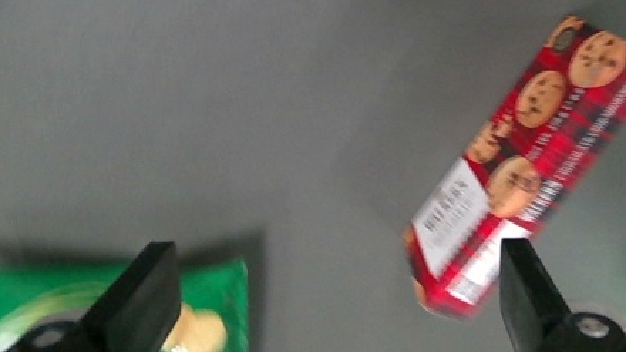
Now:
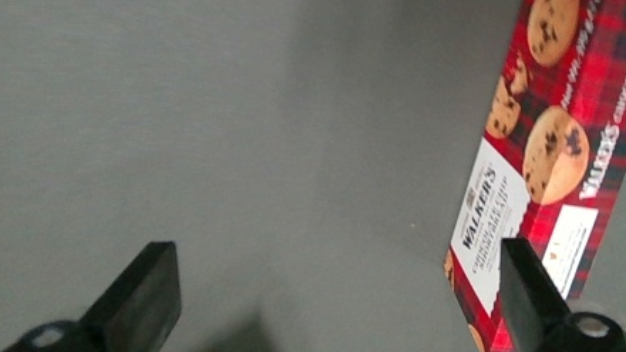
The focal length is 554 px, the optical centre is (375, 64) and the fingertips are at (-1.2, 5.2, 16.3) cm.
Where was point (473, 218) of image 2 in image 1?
[438, 211]
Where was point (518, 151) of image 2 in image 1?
[487, 176]
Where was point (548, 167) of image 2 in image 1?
[509, 194]
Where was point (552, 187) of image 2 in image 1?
[507, 208]
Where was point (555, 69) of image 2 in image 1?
[531, 131]
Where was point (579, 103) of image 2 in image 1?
[541, 160]
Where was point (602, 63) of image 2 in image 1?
[563, 140]
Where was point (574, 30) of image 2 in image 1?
[553, 112]
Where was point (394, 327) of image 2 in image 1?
[354, 268]
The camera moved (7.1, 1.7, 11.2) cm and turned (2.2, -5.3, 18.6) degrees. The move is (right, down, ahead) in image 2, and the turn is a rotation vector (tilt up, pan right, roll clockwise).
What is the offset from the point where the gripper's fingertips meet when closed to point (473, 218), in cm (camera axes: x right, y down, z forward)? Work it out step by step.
In image 1: (438, 211)
Lens distortion: small
With the camera's turn undone = (438, 211) rotated by (-2.2, 5.3, -18.6) degrees = (539, 200)
Parallax in x = 539 - 473 = 66 px
Pixels from centre = 539 - 375 = 164 px
Depth = (focal length * move right - pixels from centre * move ahead) / parallax = (554 * 7.1 - 164 * 11.2) / 66 = (3933.4 - 1836.8) / 66 = 2096.6 / 66 = 31.8 cm
Right of the camera = (x - centre x) * depth / focal length = (473 - 375) * 31.8 / 554 = 5.6 cm
Down from the camera = (y - centre y) * depth / focal length = (218 - 64) * 31.8 / 554 = 8.8 cm
From the fingertips = (right, down, depth) - fingertips = (5.6, 8.8, 31.8) - (-1.2, 5.2, 16.3) = (6.8, 3.6, 15.5) cm
Between the fingers? no
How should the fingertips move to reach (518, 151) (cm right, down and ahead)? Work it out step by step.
In image 1: (487, 176)
Lens distortion: small
With the camera's turn undone = (487, 176) rotated by (-2.2, 5.3, -18.6) degrees = (576, 150)
Parallax in x = 576 - 518 = 58 px
Pixels from centre = 576 - 375 = 201 px
Depth = (focal length * move right - pixels from centre * move ahead) / parallax = (554 * 7.1 - 201 * 11.2) / 58 = (3933.4 - 2251.2) / 58 = 1682.2 / 58 = 29.0 cm
Right of the camera = (x - centre x) * depth / focal length = (518 - 375) * 29.0 / 554 = 7.5 cm
Down from the camera = (y - centre y) * depth / focal length = (151 - 64) * 29.0 / 554 = 4.6 cm
From the fingertips = (right, down, depth) - fingertips = (7.5, 4.6, 29.0) - (-1.2, 5.2, 16.3) = (8.7, -0.6, 12.7) cm
Between the fingers? no
